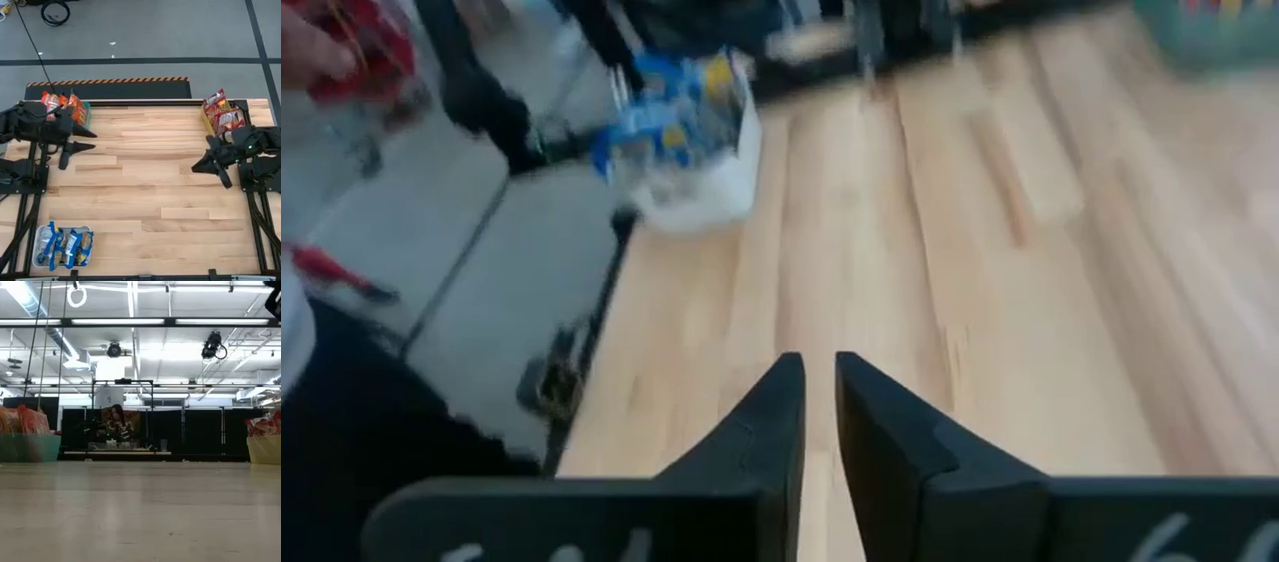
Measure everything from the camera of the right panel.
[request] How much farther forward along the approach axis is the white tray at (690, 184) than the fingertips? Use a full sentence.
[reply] Ignoring sideways offset, the white tray at (690, 184) is ahead of the fingertips along the approach axis by 42.8 centimeters.
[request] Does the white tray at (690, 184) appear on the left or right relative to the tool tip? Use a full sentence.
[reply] To reach the white tray at (690, 184), the hand has to go left.
